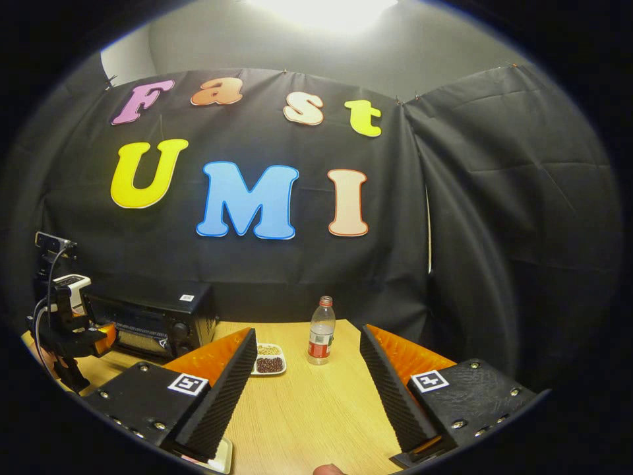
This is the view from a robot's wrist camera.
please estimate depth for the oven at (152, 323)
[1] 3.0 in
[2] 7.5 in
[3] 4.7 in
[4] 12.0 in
[4] 12.0 in
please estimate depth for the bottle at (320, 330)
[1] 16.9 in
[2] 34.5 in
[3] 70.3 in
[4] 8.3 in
[1] 16.9 in
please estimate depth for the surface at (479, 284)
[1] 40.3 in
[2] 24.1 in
[2] 24.1 in
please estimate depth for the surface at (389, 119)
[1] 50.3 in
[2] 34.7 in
[2] 34.7 in
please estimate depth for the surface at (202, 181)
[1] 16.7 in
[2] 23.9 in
[2] 23.9 in
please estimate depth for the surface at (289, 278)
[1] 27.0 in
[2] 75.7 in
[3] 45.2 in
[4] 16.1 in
[1] 27.0 in
